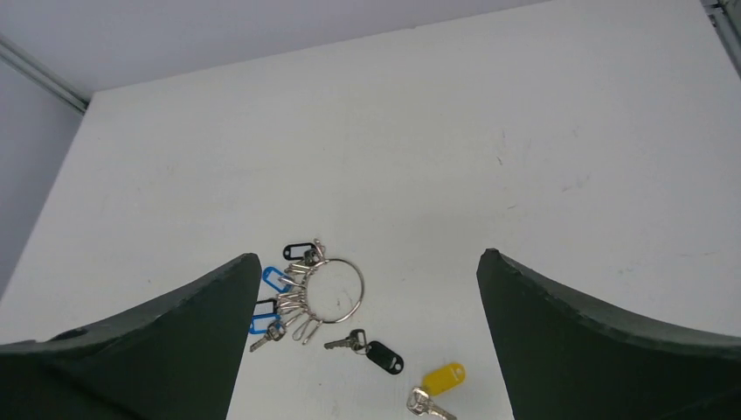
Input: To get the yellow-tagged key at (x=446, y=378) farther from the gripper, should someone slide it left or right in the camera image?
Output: right
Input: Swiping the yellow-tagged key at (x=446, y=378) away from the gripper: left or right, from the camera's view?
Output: right
